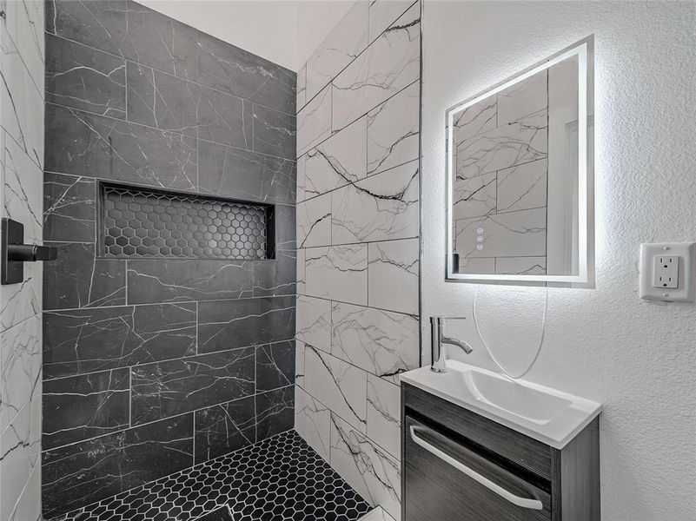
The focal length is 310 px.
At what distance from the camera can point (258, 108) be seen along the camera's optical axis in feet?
6.65

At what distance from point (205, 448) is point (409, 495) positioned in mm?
1283

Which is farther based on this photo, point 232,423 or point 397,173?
point 232,423

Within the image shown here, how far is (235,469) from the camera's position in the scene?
1.74m

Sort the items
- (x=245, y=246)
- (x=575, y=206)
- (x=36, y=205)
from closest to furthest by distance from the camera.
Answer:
(x=575, y=206) → (x=36, y=205) → (x=245, y=246)

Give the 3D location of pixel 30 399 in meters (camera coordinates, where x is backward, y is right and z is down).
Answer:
(-1.24, -1.26, 0.55)

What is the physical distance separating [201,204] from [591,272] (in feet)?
6.28

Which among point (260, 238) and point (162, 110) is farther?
point (260, 238)

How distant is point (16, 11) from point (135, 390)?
63.5 inches

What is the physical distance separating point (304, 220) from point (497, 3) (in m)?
1.43

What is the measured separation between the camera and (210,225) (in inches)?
76.0

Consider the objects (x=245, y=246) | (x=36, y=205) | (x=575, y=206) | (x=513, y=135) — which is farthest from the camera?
(x=245, y=246)

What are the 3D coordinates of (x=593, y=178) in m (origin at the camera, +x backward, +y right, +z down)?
(-0.82, 0.65, -0.22)

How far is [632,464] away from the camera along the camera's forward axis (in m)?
0.76

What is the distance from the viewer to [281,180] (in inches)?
83.0

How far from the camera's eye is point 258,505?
4.86 feet

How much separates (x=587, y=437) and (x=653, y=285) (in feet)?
1.32

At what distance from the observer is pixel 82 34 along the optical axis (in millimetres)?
1514

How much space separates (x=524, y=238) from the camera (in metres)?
0.99

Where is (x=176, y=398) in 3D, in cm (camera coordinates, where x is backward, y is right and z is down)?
(-172, -95, 76)

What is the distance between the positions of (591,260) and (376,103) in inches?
44.8

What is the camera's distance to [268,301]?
2.04m

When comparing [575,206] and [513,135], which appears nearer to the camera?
[575,206]
